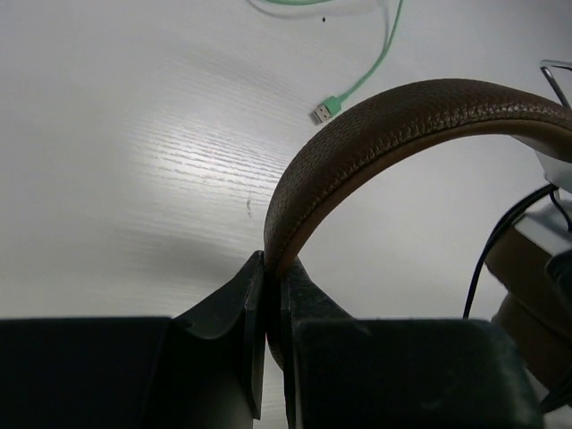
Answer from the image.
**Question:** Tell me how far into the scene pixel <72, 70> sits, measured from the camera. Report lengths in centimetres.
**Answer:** Around 21.1 centimetres

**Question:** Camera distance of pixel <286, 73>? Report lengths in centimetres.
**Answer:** Around 28.9 centimetres

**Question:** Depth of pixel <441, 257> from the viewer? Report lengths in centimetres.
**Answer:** Around 36.6 centimetres

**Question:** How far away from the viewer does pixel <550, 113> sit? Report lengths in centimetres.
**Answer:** Around 10.0 centimetres

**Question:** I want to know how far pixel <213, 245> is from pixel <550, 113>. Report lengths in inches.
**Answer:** Around 7.9 inches

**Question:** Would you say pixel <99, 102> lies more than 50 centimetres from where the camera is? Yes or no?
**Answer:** No

